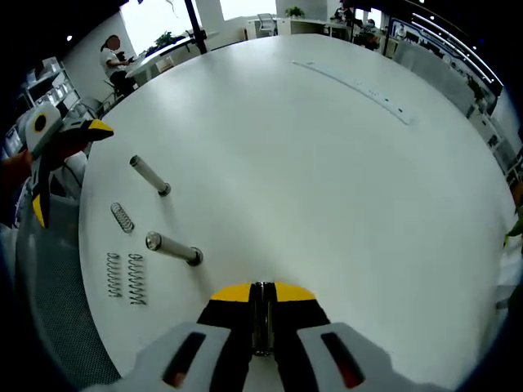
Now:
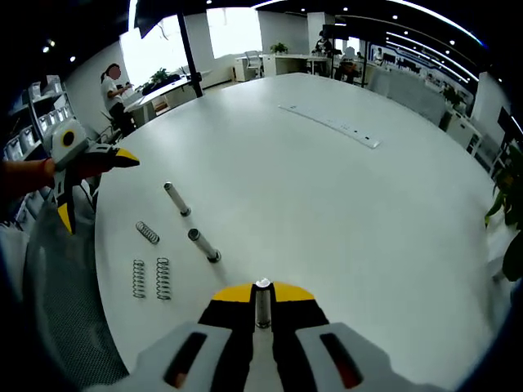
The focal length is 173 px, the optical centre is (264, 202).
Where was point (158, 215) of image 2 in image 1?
[135, 193]
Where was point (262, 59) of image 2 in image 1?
[276, 21]
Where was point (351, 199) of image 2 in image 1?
[384, 187]
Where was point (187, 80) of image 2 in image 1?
[190, 38]
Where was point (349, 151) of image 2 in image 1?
[380, 121]
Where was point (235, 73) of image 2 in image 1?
[247, 34]
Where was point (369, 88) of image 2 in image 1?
[393, 59]
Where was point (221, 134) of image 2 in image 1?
[219, 89]
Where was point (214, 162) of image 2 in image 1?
[206, 123]
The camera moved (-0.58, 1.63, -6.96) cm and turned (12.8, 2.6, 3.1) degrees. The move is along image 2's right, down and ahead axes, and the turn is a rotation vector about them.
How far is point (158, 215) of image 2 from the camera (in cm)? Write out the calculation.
Same point in image 1: (135, 193)
Lens distortion: too large to triangulate
Estimated depth ≈ 23.8 cm
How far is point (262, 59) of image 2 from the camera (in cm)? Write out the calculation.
Same point in image 1: (276, 21)
Lens distortion: too large to triangulate
Estimated depth ≈ 296.3 cm
